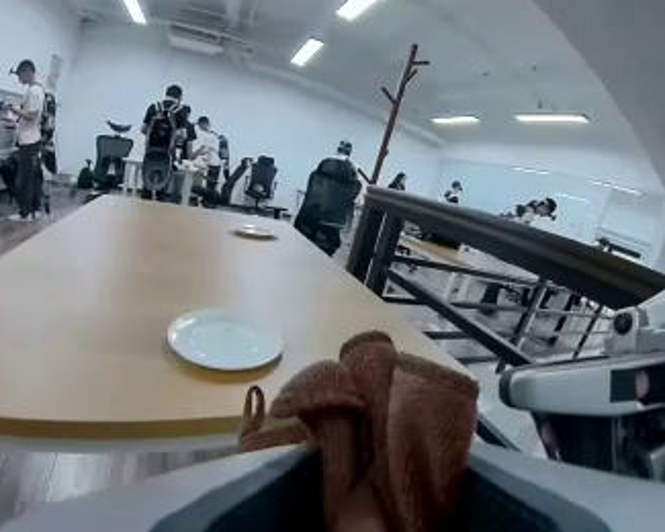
For this image, determine the depth of the surface at <219, 162>. Roughly is fine.

458 cm.

How much distance lies between the surface at <301, 119> and the surface at <168, 260>, point to point? Roughly is fine.

531 cm.

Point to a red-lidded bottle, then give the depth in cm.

No red-lidded bottle in view.

I'd like to know which is nearer the camera: the crumpled rust-brown cloth seen at <379, 449> or the surface at <490, 113>.

The crumpled rust-brown cloth seen at <379, 449>.

